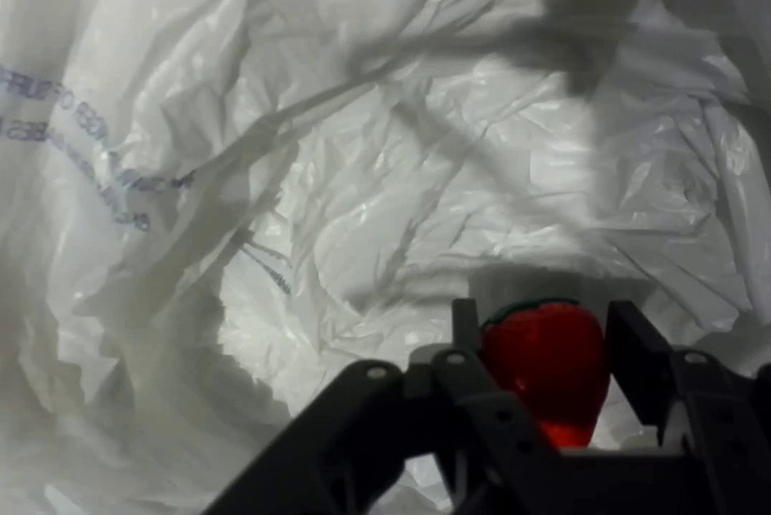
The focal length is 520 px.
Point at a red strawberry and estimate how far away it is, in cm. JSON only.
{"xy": [543, 349], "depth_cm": 15.3}
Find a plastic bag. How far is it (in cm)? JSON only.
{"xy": [286, 170], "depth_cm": 17.9}
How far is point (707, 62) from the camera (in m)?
0.142
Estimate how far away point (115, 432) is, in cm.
17.6
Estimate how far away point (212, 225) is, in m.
0.173
